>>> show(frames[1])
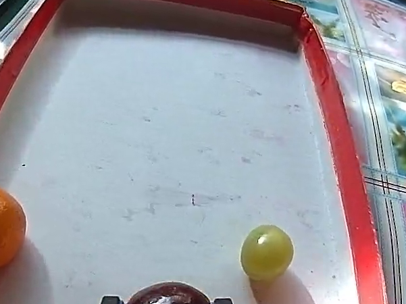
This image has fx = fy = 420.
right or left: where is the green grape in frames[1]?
right

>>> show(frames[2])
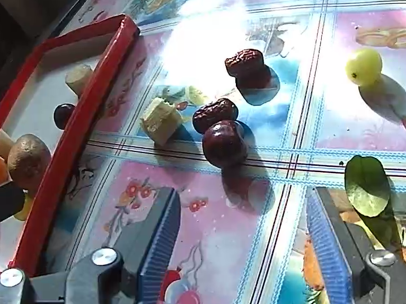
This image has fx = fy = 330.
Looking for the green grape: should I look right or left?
right

